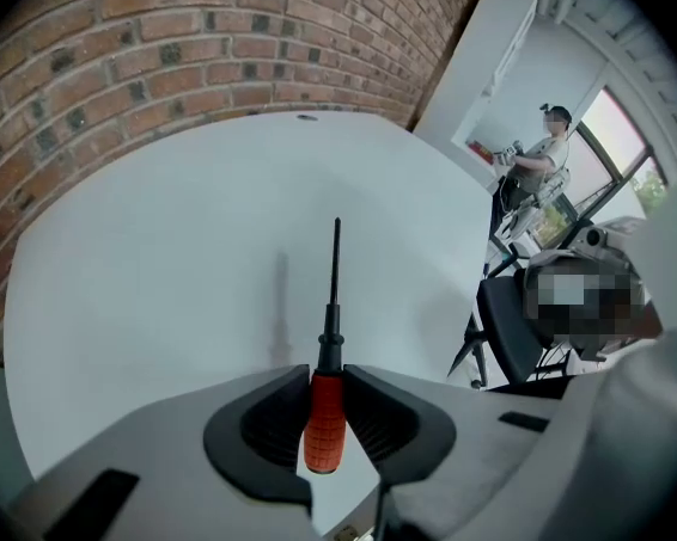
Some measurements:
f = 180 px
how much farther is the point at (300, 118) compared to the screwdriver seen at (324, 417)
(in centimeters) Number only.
32.7

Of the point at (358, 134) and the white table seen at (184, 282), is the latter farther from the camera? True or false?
False.

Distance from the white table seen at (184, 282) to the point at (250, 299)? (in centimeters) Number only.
6.6

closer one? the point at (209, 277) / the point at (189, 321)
point at (189, 321)

